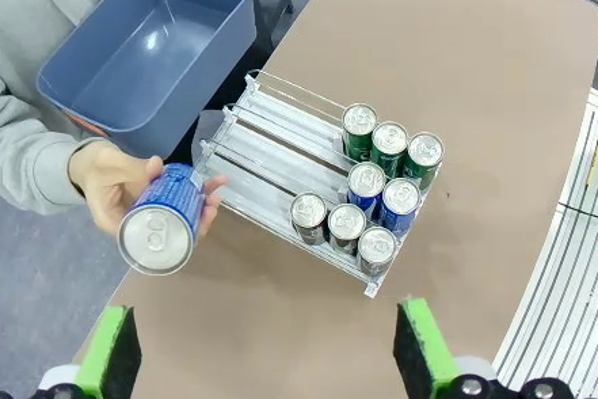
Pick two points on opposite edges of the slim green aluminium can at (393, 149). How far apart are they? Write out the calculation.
Real span ≈ 4.8 cm
Endpoints: (372, 149), (406, 149)
Span in pixels = 406 − 372 = 34 px
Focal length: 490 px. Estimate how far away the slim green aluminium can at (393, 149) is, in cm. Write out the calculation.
Depth = focal length × real span ÷ span in pixels = 490 × 4.8 ÷ 34 = 69.2 cm
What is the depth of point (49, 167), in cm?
47.0
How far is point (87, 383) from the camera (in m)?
0.10
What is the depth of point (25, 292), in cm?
174.8
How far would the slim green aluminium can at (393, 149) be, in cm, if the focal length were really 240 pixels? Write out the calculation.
Depth = focal length × real span ÷ span in pixels = 240 × 4.8 ÷ 34 = 33.9 cm
